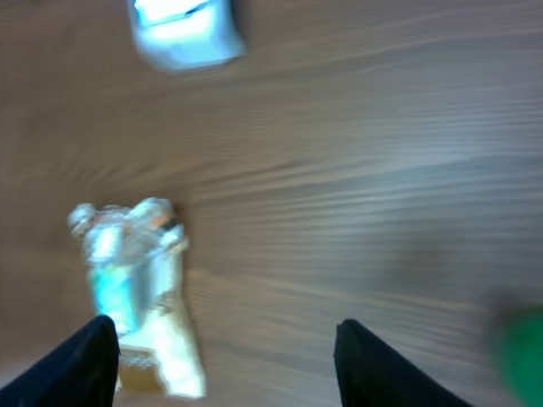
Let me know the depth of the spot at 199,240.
Maybe 40.4 cm.
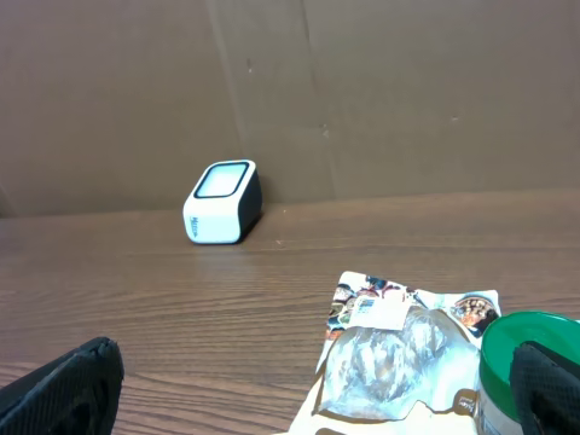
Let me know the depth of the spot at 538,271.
Maybe 38.0 cm.
